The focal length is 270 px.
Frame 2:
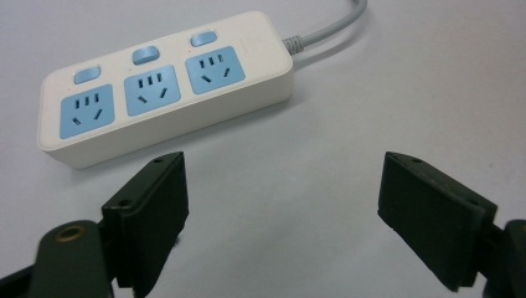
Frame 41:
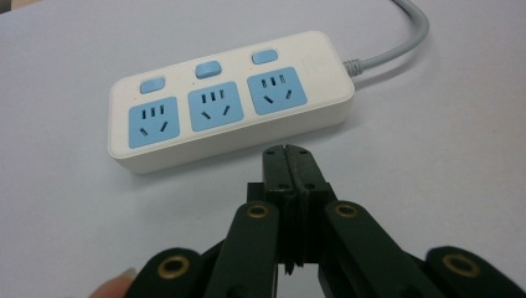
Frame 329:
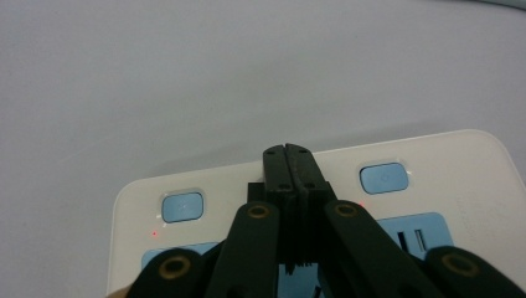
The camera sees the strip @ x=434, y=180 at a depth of eleven centimetres.
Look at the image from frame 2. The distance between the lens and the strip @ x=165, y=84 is seventeen centimetres.
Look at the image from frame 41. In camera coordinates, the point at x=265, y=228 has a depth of seven centimetres.
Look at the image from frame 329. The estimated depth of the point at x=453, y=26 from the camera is seventeen centimetres.
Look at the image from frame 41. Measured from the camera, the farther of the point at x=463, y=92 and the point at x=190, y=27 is the point at x=190, y=27.
